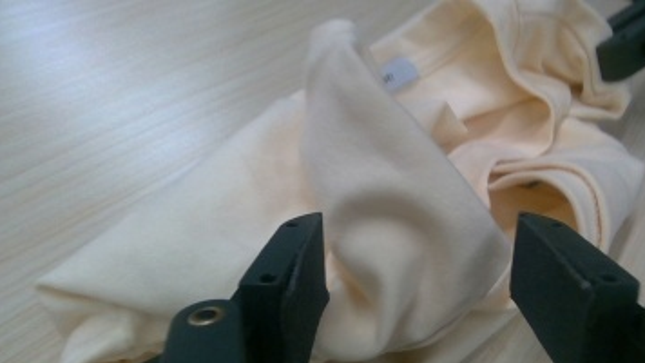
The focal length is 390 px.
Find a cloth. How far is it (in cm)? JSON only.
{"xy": [421, 155], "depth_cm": 10.2}
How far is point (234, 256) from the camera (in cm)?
11.1
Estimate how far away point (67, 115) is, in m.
0.218
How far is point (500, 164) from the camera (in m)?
0.162
